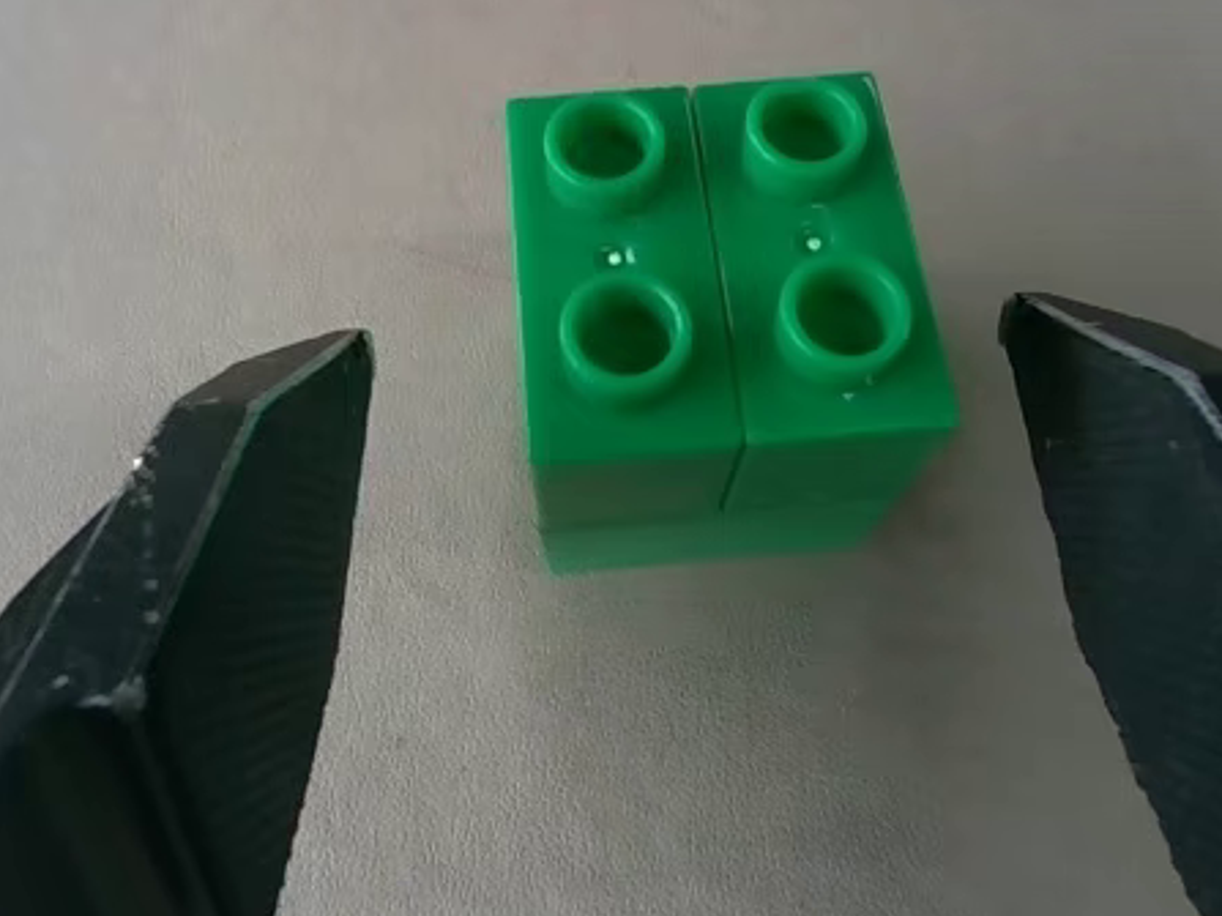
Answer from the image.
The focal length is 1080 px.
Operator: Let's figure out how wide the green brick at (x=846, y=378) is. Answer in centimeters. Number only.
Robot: 1.6
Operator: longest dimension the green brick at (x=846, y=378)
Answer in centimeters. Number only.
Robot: 4.1
